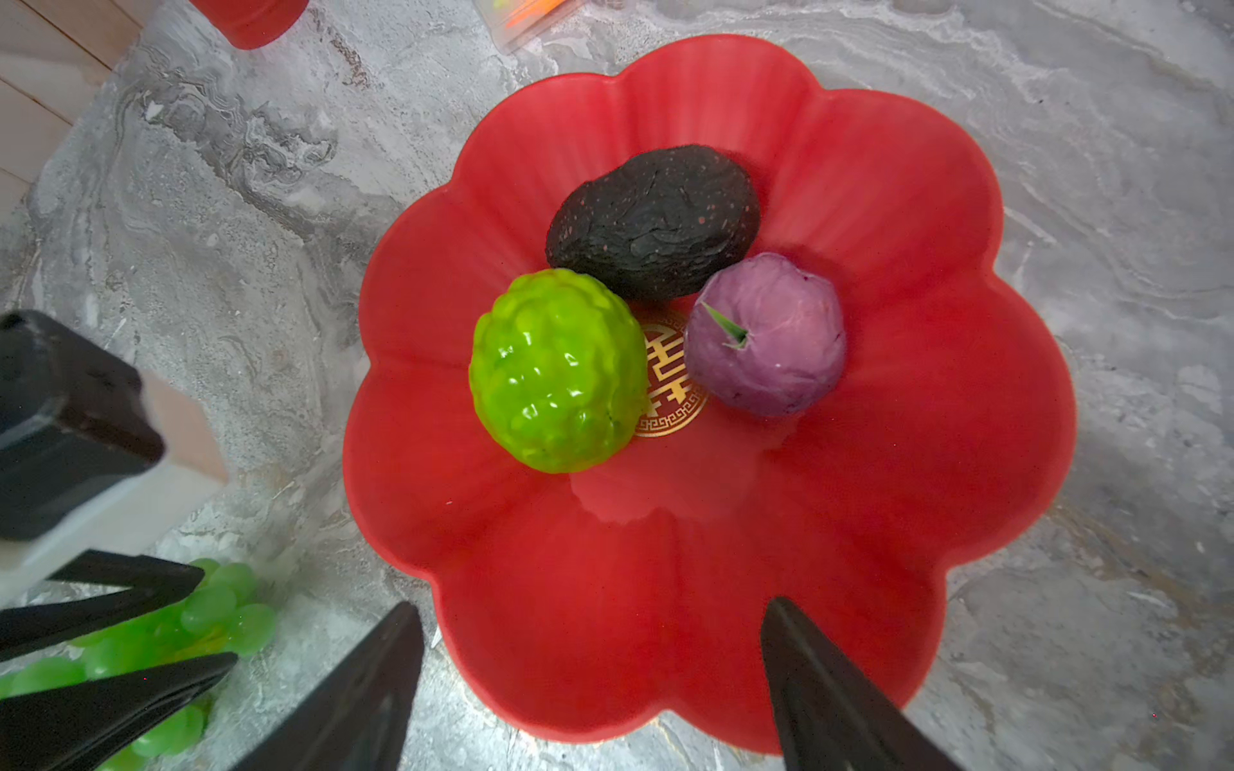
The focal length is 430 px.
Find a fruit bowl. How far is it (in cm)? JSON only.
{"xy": [606, 576], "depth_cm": 17.0}
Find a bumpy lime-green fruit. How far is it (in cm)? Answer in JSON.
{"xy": [559, 354], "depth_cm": 14.5}
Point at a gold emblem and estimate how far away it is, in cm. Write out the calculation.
Location: (675, 394)
Endpoints: (670, 433), (676, 313)
Apparent size = √((676 - 670)² + (433 - 313)²) = 120 px
Physical size ≈ 5.5 cm
Distance from the camera = focal length × physical size / apparent size = 430 × 5.5 / 120 = 19.7 cm
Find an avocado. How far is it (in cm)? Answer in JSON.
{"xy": [653, 226], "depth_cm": 17.1}
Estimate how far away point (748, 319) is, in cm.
14.9
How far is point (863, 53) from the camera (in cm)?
22.7
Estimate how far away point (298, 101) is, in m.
0.334
